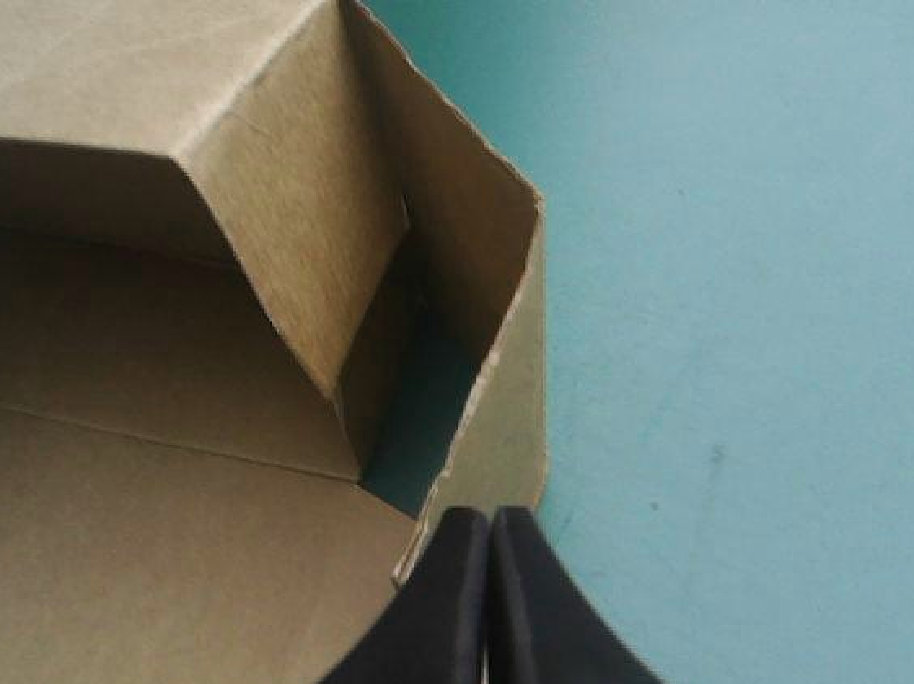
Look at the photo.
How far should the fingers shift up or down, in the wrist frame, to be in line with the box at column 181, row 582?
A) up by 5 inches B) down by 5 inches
B
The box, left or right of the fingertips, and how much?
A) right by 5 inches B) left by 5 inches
B
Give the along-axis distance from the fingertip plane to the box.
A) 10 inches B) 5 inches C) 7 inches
C
